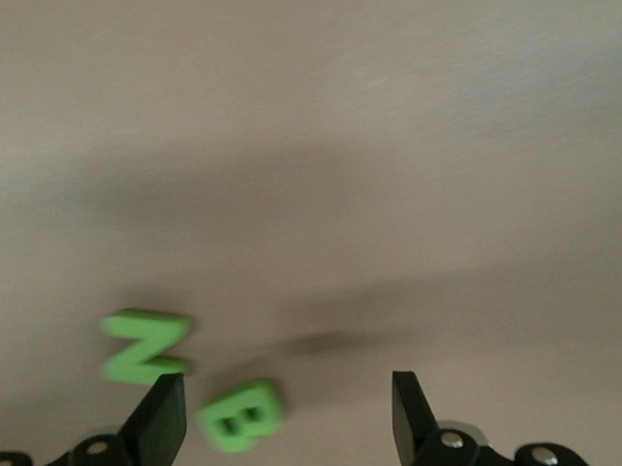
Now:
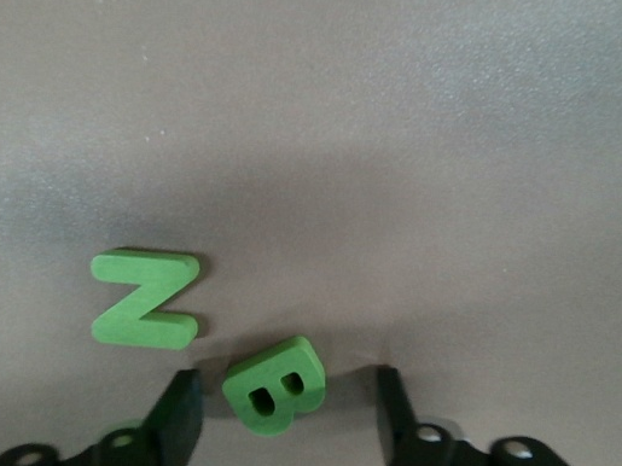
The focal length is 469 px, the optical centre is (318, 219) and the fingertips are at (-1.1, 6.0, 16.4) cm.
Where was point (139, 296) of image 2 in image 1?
[139, 346]
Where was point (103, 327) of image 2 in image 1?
[109, 368]
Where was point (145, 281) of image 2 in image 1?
[145, 336]
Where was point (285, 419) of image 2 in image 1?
[250, 440]
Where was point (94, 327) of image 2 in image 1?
[102, 368]
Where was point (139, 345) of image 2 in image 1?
[138, 382]
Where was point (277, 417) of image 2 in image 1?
[243, 438]
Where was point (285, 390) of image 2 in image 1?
[250, 419]
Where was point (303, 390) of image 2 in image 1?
[264, 419]
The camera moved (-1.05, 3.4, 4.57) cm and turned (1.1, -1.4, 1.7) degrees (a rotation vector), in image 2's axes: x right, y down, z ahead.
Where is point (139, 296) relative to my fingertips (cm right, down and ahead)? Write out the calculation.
Match in image 1: (139, 346)
Lens distortion: small
With the camera's turn undone = (139, 346) rotated by (-1.1, 1.4, -1.7) degrees = (155, 360)
Disparity in y = 360 - 296 = 64 px
Pixels from centre = 360 - 219 = 141 px
Depth = (focal length * move down - pixels from centre * move ahead) / disparity = (469 * 3.4 - 141 * 4.57) / 64 = (1594.6 - 644.37) / 64 = 950.23 / 64 = 14.8 cm
Right of the camera = (x - centre x) * depth / focal length = (139 - 318) * 14.8 / 469 = -5.6 cm
Down from the camera = (y - centre y) * depth / focal length = (296 - 219) * 14.8 / 469 = 2.4 cm
Offset = (right, down, depth) - fingertips = (-5.6, 2.4, 14.8) - (-1.1, 6.0, 16.4) = (-4.5, -3.6, -1.6) cm
Between the fingers? no
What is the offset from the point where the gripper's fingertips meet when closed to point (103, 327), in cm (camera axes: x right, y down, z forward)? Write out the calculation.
Match in image 1: (109, 368)
Lens distortion: small
With the camera's turn undone = (109, 368) rotated by (-1.1, 1.4, -1.7) degrees = (126, 382)
Disparity in y = 382 - 327 = 55 px
Pixels from centre = 382 - 219 = 163 px
Depth = (focal length * move down - pixels from centre * move ahead) / disparity = (469 * 3.4 - 163 * 4.57) / 55 = (1594.6 - 744.91) / 55 = 849.69 / 55 = 15.4 cm
Right of the camera = (x - centre x) * depth / focal length = (103 - 318) * 15.4 / 469 = -7.1 cm
Down from the camera = (y - centre y) * depth / focal length = (327 - 219) * 15.4 / 469 = 3.5 cm
Offset = (right, down, depth) - fingertips = (-7.1, 3.5, 15.4) - (-1.1, 6.0, 16.4) = (-6.0, -2.5, -1.0) cm
Between the fingers? no
